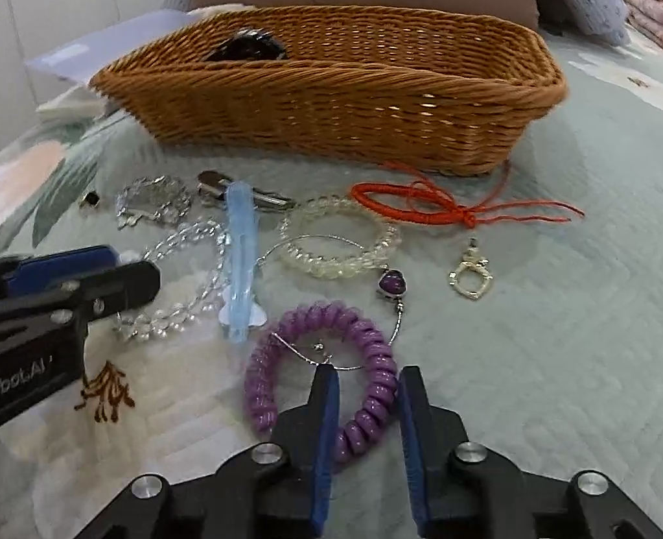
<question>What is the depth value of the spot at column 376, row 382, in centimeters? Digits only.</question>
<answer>12</answer>
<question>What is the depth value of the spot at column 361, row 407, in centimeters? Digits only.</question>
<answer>12</answer>
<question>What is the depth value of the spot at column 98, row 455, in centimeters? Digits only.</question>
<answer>11</answer>
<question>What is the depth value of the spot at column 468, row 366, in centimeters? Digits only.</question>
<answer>13</answer>
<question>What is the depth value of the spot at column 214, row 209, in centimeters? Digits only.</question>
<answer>20</answer>
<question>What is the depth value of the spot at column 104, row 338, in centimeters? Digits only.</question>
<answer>15</answer>
